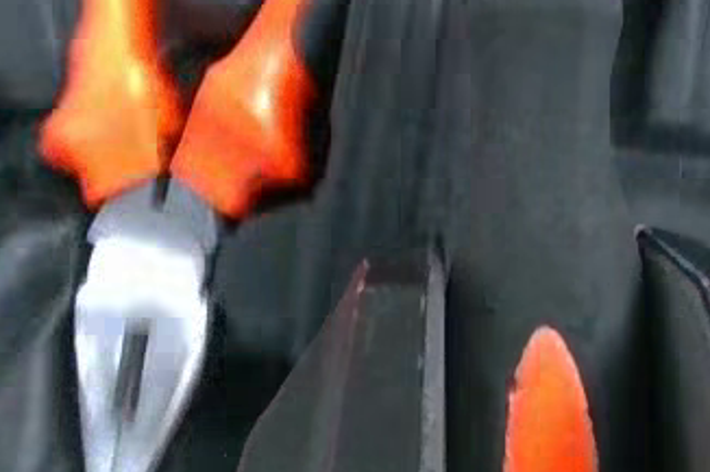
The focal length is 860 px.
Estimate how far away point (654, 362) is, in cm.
8.2
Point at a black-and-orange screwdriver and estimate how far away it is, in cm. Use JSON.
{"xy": [541, 412], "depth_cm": 7.5}
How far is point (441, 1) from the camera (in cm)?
14.4
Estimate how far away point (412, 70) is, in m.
0.142
